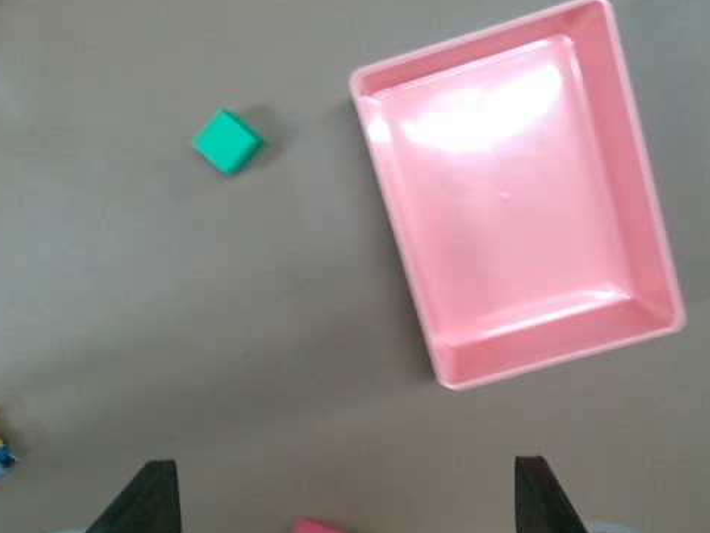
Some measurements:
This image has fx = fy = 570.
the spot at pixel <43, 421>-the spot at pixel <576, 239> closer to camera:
spot at pixel <576, 239>
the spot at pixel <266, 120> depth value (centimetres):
63.9
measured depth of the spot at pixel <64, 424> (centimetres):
73.3
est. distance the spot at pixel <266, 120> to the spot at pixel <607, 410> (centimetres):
51.2
